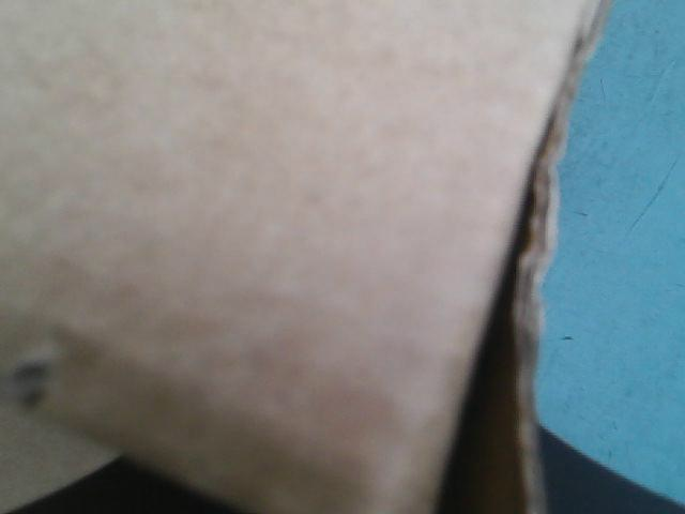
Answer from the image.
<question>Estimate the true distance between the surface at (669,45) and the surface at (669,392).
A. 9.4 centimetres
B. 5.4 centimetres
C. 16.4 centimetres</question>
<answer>C</answer>
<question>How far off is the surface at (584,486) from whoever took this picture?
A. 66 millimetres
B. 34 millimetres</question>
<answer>A</answer>
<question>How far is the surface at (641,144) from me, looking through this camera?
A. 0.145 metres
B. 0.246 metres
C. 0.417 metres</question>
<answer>B</answer>
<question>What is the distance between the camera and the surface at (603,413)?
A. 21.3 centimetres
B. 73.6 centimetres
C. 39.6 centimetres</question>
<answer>A</answer>
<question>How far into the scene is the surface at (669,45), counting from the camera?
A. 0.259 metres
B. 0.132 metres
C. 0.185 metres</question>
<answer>A</answer>
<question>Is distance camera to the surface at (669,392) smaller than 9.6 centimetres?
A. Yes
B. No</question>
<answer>B</answer>
